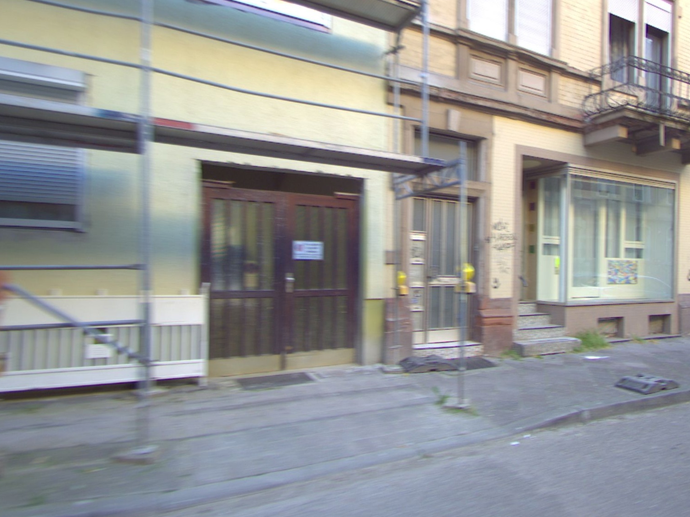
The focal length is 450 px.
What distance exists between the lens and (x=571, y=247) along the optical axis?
9146mm

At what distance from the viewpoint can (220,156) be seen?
563cm

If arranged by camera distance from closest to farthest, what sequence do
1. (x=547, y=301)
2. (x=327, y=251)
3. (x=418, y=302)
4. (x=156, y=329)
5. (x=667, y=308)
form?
(x=156, y=329) < (x=418, y=302) < (x=327, y=251) < (x=547, y=301) < (x=667, y=308)

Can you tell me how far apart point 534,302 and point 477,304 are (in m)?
1.98

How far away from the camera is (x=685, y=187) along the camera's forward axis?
373 inches

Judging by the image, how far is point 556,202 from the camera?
832 cm

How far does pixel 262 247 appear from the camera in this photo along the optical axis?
6040mm

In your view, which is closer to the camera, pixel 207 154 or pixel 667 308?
pixel 207 154

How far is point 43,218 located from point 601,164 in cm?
887

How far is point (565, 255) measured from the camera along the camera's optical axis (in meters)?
8.88

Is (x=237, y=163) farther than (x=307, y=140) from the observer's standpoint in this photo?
Yes

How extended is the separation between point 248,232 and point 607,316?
7.18m

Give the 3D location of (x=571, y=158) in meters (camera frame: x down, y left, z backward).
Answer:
(-1.77, -4.16, -8.01)

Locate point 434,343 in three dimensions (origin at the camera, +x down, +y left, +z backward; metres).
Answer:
(1.27, -1.41, -6.97)

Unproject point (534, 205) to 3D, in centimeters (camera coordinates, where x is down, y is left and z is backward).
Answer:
(-98, -370, -854)

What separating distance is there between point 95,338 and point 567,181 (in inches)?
332

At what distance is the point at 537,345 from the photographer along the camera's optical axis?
7297 millimetres

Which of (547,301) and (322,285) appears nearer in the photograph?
(322,285)

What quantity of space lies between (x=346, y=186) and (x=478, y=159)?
2208mm

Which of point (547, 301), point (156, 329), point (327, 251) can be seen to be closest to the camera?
point (156, 329)

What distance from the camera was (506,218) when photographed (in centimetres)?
740

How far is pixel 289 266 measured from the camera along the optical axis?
20.3 feet

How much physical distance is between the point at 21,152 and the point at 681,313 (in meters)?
11.7
